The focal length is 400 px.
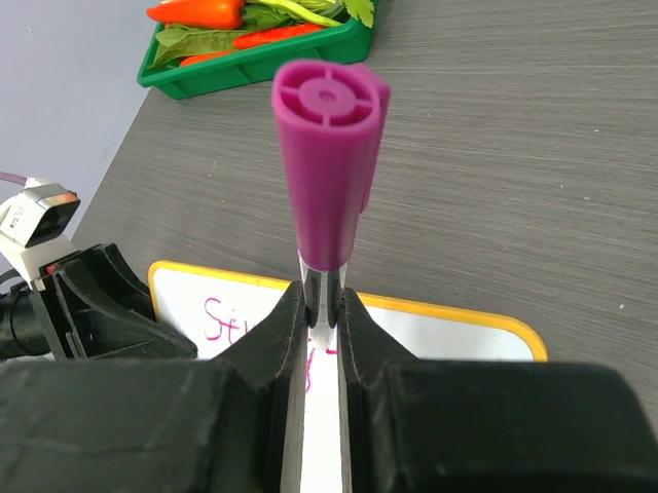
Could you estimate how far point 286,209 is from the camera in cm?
47.1

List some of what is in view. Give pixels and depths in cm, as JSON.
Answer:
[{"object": "magenta marker", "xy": [327, 154], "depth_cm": 5.0}]

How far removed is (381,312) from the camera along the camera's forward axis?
0.201 m

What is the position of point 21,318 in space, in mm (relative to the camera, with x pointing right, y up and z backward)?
(-249, -59, -321)

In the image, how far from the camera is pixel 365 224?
41.7cm

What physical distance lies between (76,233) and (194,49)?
1.150ft

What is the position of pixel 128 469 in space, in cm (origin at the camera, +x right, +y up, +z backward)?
(-1.5, -1.7, -2.9)

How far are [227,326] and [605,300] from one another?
285 millimetres

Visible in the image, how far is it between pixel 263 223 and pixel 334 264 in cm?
40.4

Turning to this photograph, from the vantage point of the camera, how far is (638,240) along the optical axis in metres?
0.305

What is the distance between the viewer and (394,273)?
38.5 cm

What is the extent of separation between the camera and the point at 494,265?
13.65 inches

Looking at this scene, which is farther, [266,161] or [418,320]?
[266,161]

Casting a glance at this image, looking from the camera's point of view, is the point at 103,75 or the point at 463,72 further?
the point at 103,75

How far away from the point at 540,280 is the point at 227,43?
19.08 inches

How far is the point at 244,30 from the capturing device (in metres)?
0.525

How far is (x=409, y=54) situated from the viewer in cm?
46.2

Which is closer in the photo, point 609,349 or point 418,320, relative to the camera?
point 418,320
